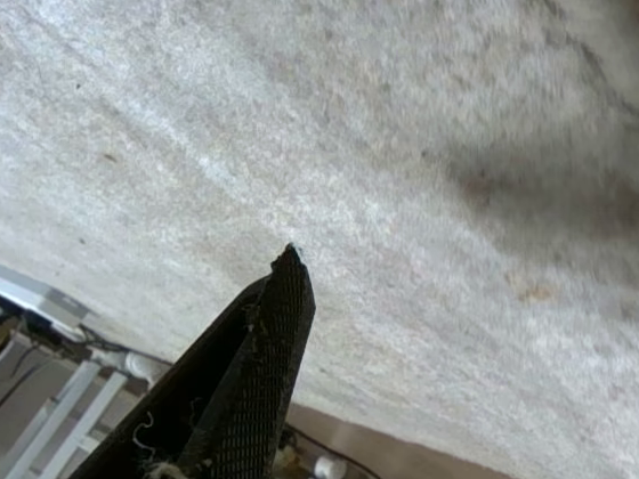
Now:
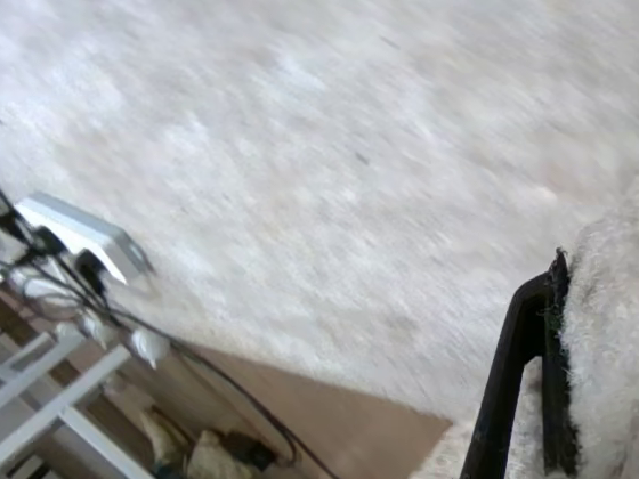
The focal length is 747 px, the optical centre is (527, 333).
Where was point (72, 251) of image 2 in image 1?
[25, 310]
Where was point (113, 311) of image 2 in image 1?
[105, 344]
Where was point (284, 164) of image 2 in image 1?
[58, 243]
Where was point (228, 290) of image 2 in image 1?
[135, 325]
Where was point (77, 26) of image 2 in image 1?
out of view
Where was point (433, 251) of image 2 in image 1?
[180, 300]
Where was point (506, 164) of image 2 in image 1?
[140, 242]
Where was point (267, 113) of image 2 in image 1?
[11, 210]
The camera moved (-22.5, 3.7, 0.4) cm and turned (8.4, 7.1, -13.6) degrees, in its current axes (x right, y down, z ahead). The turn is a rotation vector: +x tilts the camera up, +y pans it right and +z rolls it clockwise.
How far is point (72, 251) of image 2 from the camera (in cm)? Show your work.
In image 1: (25, 310)
Lens distortion: small
Corrected for the turn = (25, 310) rotated by (-8.4, -7.1, 13.6) degrees = (-109, 282)
Shift in x = -109 - 72 = -181 px
Pixels from centre = -109 - 527 = -636 px
Depth = (focal length * move right - pixels from centre * move ahead) / shift = (747 * (-22.5) - (-636) * 0.4) / (-181) = (-16807.5 - (-254.4)) / (-181) = -16553.1 / (-181) = 91.5 cm
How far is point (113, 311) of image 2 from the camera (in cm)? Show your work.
In image 1: (105, 344)
Lens distortion: small
Corrected for the turn = (105, 344) rotated by (-8.4, -7.1, 13.6) degrees = (-31, 339)
Shift in x = -31 - 113 = -144 px
Pixels from centre = -31 - 527 = -558 px
Depth = (focal length * move right - pixels from centre * move ahead) / shift = (747 * (-22.5) - (-558) * 0.4) / (-144) = (-16807.5 - (-223.2)) / (-144) = -16584.3 / (-144) = 115.2 cm
